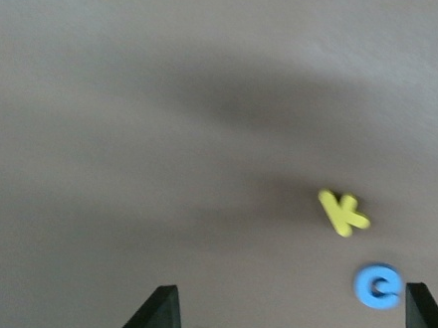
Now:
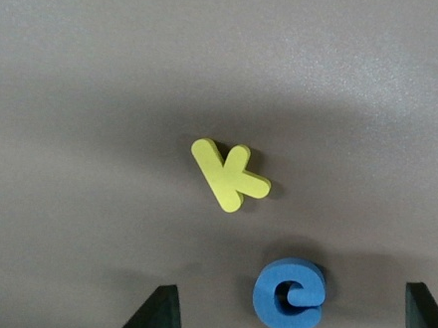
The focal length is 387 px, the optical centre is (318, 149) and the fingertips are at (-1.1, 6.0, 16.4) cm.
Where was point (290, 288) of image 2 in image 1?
[380, 282]
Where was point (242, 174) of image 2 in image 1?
[351, 213]
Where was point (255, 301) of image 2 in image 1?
[357, 289]
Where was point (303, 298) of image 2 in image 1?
[387, 288]
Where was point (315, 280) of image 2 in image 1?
[396, 278]
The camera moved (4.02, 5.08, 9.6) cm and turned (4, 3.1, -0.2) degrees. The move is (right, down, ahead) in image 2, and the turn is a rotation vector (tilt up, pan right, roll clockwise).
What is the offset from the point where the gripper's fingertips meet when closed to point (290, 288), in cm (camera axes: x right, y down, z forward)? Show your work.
Same point in image 1: (380, 282)
Lens distortion: small
Without the rotation = (380, 282) rotated by (-4, -3.1, 0.2) degrees = (360, 312)
Shift in x = 360 - 290 = 70 px
Pixels from centre = 360 - 318 = 42 px
Depth = (focal length * move right - pixels from centre * move ahead) / shift = (387 * 4.02 - 42 * 9.6) / 70 = (1555.74 - 403.2) / 70 = 1152.54 / 70 = 16.5 cm
Right of the camera = (x - centre x) * depth / focal length = (290 - 318) * 16.5 / 387 = -1.2 cm
Down from the camera = (y - centre y) * depth / focal length = (288 - 149) * 16.5 / 387 = 5.9 cm
Offset = (right, down, depth) - fingertips = (-1.2, 5.9, 16.5) - (-1.1, 6.0, 16.4) = (-0.1, -0.1, 0.1) cm
Would the fingertips close on that exact spot? yes
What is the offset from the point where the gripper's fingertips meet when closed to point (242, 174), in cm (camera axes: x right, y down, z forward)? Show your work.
Same point in image 1: (351, 213)
Lens distortion: small
Without the rotation = (351, 213) rotated by (-4, -3.1, 0.2) degrees = (330, 241)
Shift in x = 330 - 242 = 88 px
Pixels from centre = 330 - 318 = 12 px
Depth = (focal length * move right - pixels from centre * move ahead) / shift = (387 * 4.02 - 12 * 9.6) / 88 = (1555.74 - 115.2) / 88 = 1440.54 / 88 = 16.4 cm
Right of the camera = (x - centre x) * depth / focal length = (242 - 318) * 16.4 / 387 = -3.2 cm
Down from the camera = (y - centre y) * depth / focal length = (174 - 149) * 16.4 / 387 = 1.1 cm
Offset = (right, down, depth) - fingertips = (-3.2, 1.1, 16.4) - (-1.1, 6.0, 16.4) = (-2.1, -4.9, 0.0) cm
Would the fingertips close on that exact spot? no
